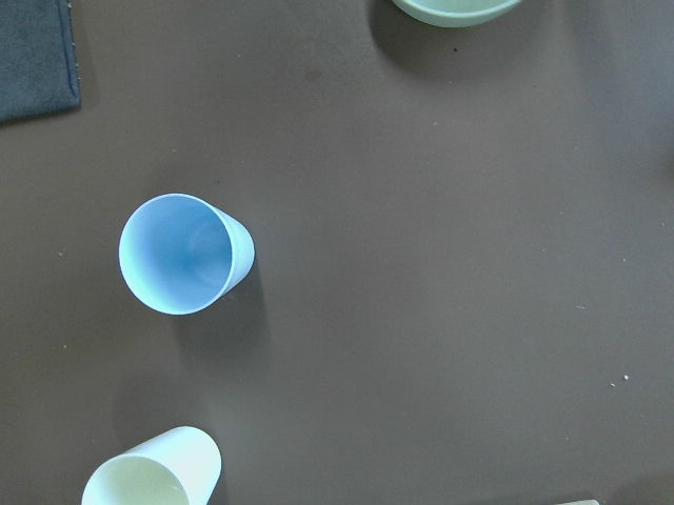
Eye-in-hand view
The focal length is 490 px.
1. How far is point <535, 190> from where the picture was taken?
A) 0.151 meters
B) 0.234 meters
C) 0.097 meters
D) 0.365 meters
D) 0.365 meters
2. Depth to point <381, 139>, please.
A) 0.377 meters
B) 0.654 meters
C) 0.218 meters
A) 0.377 meters
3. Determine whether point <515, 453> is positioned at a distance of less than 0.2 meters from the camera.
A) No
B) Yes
A) No
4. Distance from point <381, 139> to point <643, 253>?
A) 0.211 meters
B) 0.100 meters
A) 0.211 meters
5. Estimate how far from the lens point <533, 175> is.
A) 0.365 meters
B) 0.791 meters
A) 0.365 meters
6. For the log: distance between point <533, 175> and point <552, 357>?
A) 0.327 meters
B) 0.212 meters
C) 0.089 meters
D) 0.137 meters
D) 0.137 meters
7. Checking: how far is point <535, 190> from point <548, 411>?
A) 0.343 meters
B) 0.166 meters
B) 0.166 meters
